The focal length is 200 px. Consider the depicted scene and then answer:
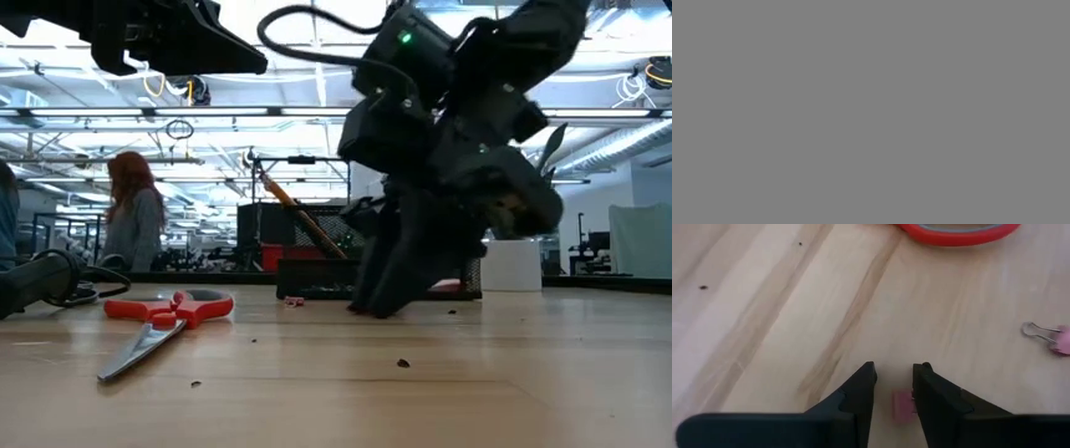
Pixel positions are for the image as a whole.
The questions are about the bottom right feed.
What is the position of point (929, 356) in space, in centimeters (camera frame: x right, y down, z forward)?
(2.3, 0.8, 8.0)

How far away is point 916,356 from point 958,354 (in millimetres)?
17

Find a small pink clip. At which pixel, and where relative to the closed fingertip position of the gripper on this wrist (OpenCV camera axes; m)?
(902, 407), offset (0.002, 0.010, -0.027)

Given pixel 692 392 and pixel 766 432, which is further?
pixel 692 392

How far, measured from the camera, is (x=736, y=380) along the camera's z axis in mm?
86

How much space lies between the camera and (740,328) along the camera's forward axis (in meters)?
0.092

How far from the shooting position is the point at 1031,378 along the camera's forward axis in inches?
2.99

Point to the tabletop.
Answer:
[797,317]

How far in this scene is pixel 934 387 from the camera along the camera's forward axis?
7.4 centimetres

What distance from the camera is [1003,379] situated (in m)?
0.076

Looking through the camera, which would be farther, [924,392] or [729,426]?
[924,392]

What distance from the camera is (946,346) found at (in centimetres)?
8.0

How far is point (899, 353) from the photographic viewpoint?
0.081 metres

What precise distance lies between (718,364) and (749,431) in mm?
70

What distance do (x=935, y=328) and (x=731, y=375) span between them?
8.9 centimetres

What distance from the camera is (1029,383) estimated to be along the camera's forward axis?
76 millimetres

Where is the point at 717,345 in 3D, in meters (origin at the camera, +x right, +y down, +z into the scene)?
(-0.070, 0.003, 0.090)
